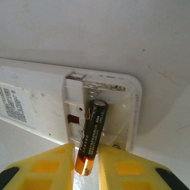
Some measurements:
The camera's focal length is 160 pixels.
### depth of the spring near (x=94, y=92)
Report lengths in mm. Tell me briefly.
The spring near (x=94, y=92) has a depth from the camera of 77 millimetres.

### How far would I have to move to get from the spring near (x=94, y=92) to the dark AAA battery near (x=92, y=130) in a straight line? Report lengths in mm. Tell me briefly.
From the spring near (x=94, y=92) to the dark AAA battery near (x=92, y=130) it is 21 millimetres.

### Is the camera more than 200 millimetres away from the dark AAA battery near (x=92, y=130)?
No

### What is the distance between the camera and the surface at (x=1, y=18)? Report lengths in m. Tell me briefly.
The depth of the surface at (x=1, y=18) is 0.098 metres.

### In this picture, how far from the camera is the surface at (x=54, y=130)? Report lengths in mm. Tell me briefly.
Looking through the camera, the surface at (x=54, y=130) is about 96 millimetres away.

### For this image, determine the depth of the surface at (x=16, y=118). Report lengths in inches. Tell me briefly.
Looking through the camera, the surface at (x=16, y=118) is about 4.3 inches away.

